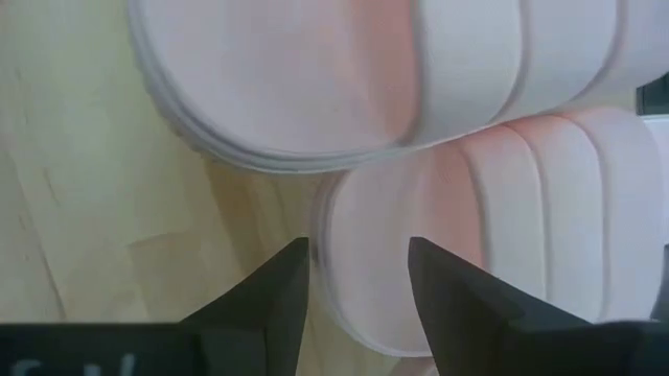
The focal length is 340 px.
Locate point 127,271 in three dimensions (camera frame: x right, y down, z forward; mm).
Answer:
(-147, 58, 240)

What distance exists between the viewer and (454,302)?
7.7 cm

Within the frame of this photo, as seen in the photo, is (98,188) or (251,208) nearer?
(98,188)

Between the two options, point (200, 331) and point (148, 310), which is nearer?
point (200, 331)

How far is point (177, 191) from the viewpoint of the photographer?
251 mm

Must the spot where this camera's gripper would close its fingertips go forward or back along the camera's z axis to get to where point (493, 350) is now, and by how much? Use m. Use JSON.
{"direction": "back", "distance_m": 0.047}

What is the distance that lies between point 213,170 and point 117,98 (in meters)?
0.080

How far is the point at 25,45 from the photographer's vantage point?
0.690ft

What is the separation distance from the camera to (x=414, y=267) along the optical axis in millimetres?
100

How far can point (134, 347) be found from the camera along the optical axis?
0.034 m

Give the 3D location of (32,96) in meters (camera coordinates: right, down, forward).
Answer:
(-0.191, -0.060, 0.213)

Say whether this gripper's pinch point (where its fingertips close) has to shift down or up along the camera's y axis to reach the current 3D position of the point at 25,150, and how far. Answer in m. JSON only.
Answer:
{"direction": "up", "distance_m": 0.043}

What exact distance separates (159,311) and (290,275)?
0.222 meters

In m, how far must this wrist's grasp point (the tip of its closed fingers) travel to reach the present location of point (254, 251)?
0.186

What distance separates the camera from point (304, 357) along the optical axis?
0.300 meters

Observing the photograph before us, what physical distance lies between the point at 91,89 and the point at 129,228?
9.8 cm

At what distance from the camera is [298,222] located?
29.1 cm

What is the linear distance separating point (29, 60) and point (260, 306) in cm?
25.4

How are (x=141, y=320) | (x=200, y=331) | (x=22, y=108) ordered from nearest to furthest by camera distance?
1. (x=200, y=331)
2. (x=22, y=108)
3. (x=141, y=320)

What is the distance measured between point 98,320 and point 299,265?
22.8cm

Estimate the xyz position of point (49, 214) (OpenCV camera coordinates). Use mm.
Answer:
(-186, 16, 220)

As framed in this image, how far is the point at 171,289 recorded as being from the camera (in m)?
0.253

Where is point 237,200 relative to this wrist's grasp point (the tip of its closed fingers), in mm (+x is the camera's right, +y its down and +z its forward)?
(-86, -10, 160)

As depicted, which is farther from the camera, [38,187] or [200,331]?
[38,187]

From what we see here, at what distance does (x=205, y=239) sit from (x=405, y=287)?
6.90 inches

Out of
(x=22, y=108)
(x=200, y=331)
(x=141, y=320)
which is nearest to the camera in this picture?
(x=200, y=331)

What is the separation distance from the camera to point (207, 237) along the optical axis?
0.261 meters
